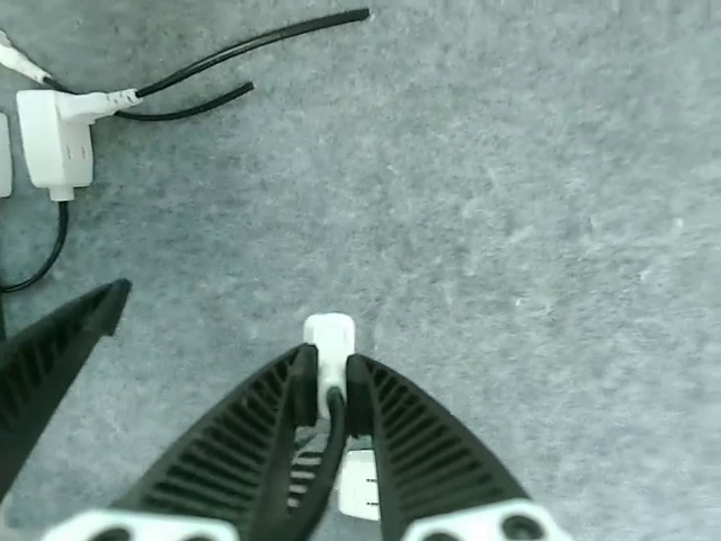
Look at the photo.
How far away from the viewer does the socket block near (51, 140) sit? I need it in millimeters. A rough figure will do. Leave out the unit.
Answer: 266
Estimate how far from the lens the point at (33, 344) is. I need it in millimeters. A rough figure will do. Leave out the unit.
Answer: 128
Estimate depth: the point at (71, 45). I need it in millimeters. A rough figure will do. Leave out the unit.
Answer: 297
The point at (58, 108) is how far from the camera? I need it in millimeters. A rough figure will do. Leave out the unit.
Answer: 264
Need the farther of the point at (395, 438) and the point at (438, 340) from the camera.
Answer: point at (438, 340)
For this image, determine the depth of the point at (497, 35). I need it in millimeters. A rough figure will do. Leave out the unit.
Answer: 258
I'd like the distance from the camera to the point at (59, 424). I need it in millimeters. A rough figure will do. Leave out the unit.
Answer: 301
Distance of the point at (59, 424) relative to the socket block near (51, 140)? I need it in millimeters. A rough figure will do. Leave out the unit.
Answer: 163
